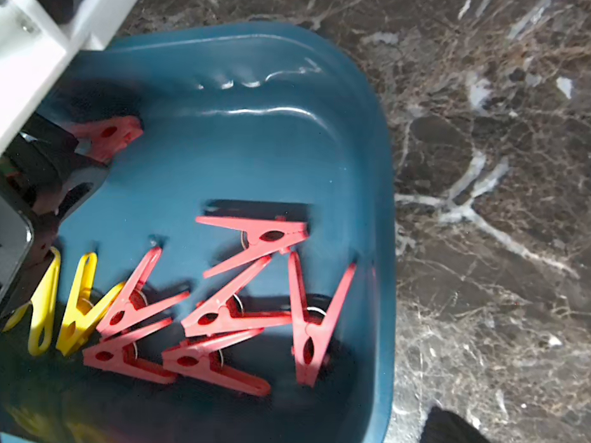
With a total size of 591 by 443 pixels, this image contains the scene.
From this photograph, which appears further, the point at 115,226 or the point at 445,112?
the point at 115,226

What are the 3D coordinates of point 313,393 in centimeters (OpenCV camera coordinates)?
(0.6, 7.4, 21.3)

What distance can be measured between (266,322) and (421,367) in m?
0.070

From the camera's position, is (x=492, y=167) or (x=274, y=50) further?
(x=492, y=167)

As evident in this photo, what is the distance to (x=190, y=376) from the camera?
0.714 ft

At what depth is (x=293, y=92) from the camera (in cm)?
20.2

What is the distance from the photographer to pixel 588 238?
0.656ft

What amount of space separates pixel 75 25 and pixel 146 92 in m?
0.082

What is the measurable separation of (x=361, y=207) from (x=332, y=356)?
0.066 m

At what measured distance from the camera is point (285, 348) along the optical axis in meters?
0.220

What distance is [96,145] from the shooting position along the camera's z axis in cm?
21.4

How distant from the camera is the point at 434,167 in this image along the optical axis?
0.208m

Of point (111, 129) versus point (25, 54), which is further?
point (111, 129)

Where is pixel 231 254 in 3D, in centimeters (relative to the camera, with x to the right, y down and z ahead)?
(-3.5, 1.6, 22.2)

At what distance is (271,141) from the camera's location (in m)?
0.215

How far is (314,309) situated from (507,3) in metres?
0.151

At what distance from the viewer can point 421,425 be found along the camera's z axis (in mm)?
215

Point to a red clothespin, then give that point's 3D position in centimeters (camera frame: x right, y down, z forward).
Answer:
(109, 136), at (-10.1, -4.3, 21.4)
